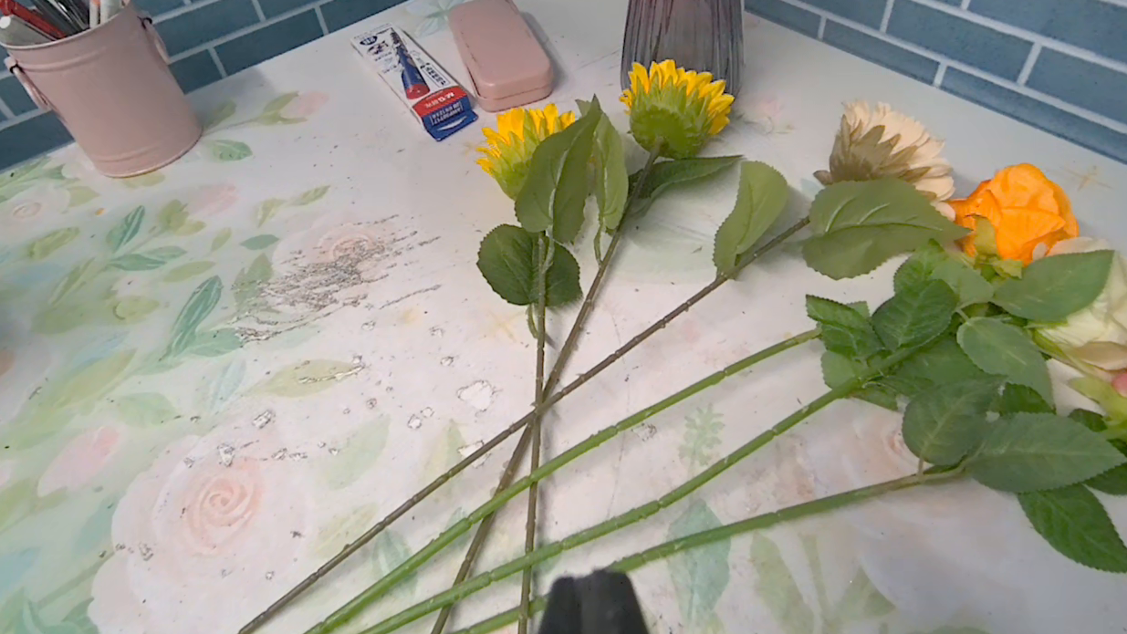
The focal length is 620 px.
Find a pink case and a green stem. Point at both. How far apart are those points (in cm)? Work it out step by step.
Pink case: at (504, 55), depth ≈ 56.6 cm
Green stem: at (376, 590), depth ≈ 29.2 cm
Difference across the image ≈ 31.8 cm
Depth difference = 56.6 - 29.2 = 27.4 cm
Straight-line distance = √(difference across the image² + depth difference²) = √(31.8² + 27.4²) = 42.0 cm
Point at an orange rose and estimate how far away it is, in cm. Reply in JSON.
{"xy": [1020, 202], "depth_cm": 36.5}
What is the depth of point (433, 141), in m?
0.539
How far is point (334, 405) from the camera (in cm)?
36.7
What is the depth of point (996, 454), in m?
0.286
